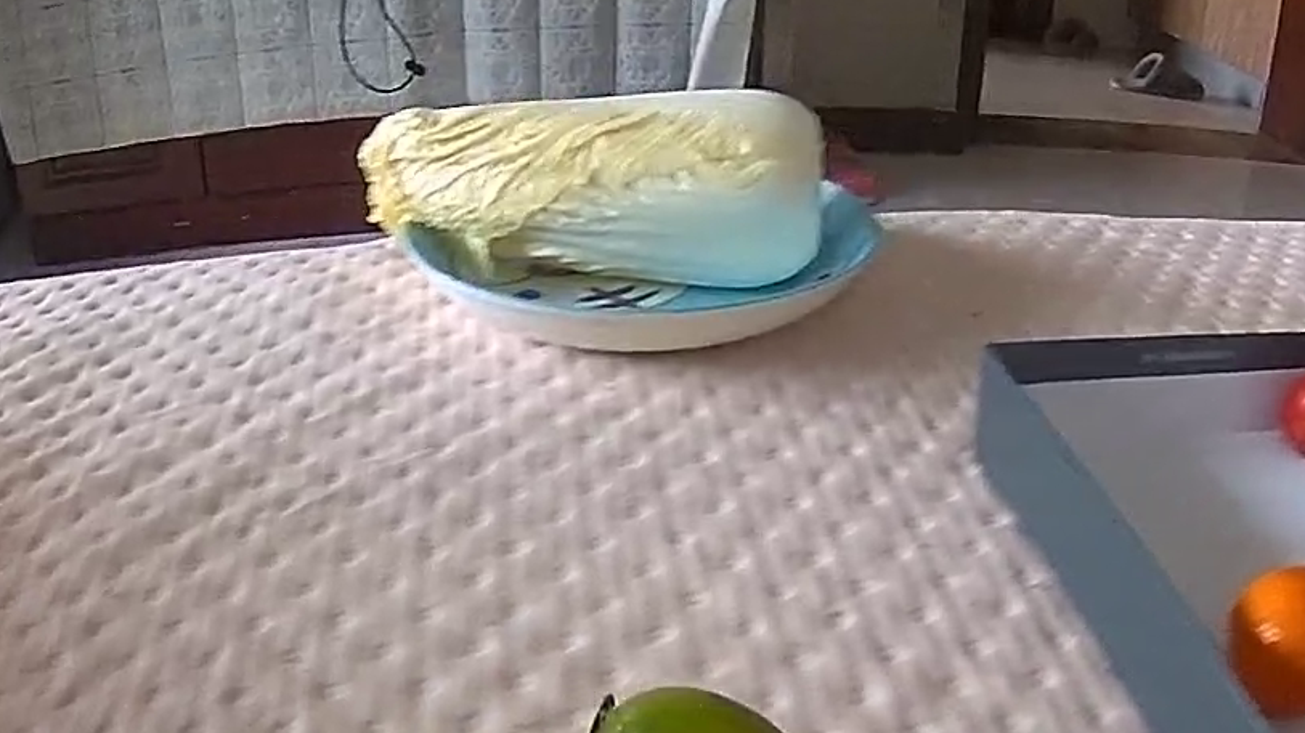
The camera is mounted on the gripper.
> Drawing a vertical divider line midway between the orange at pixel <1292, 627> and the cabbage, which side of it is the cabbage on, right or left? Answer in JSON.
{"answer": "left"}
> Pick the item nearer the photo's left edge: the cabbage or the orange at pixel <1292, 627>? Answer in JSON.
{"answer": "the cabbage"}
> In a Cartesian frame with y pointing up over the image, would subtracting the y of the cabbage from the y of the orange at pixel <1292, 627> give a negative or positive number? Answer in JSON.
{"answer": "negative"}
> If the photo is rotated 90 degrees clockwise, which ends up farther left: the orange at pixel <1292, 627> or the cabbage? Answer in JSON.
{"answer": "the orange"}
